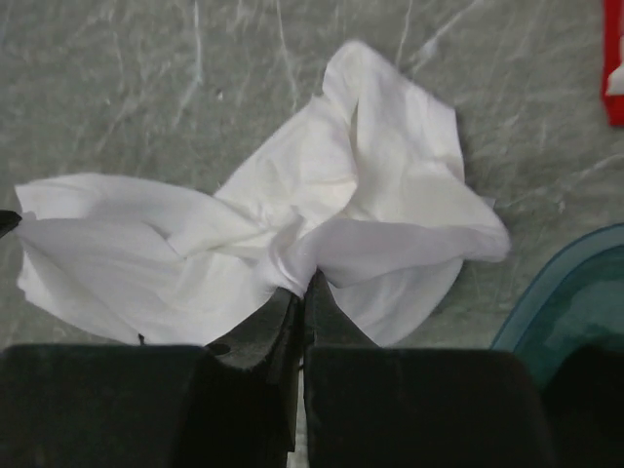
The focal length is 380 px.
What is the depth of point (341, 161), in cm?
34.1
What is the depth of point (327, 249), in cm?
15.5
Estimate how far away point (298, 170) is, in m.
0.364
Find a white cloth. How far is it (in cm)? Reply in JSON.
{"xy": [354, 194], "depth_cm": 34.9}
